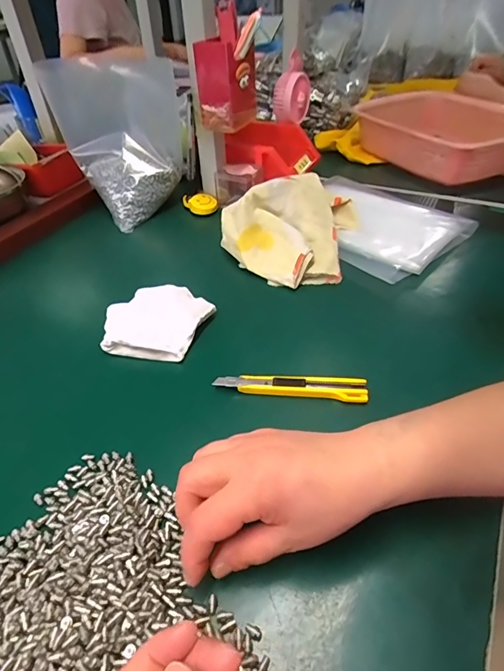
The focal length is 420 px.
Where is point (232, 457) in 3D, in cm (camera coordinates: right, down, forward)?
(-1.2, 7.3, 25.3)

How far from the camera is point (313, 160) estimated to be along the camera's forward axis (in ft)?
2.362

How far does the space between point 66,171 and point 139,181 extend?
12.8cm

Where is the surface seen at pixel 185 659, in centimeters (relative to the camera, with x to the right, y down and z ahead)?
(-3.2, 15.4, 20.0)

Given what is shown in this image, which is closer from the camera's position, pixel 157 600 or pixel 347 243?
pixel 157 600

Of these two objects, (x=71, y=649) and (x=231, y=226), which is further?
(x=231, y=226)

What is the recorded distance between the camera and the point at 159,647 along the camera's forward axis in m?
0.202

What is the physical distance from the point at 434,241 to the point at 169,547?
45.7 centimetres

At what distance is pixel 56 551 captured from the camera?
281 mm

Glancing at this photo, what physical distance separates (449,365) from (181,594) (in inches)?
16.58

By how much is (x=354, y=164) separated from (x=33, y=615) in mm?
782

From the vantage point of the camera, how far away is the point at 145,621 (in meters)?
0.243

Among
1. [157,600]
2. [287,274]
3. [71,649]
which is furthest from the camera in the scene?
[287,274]

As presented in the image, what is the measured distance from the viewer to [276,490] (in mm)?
236

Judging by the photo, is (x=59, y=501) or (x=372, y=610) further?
(x=59, y=501)

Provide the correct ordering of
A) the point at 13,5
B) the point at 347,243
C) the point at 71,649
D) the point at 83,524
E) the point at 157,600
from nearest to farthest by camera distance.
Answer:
the point at 71,649
the point at 157,600
the point at 83,524
the point at 347,243
the point at 13,5

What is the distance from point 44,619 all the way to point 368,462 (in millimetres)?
211

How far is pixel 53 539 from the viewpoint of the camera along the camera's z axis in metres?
0.289

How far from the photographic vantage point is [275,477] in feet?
0.780

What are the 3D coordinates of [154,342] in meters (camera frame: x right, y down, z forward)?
(-0.097, 0.007, 0.420)

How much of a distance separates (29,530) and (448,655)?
10.80 inches

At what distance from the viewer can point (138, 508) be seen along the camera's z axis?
0.299 metres

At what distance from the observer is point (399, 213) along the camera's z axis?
23.12 inches
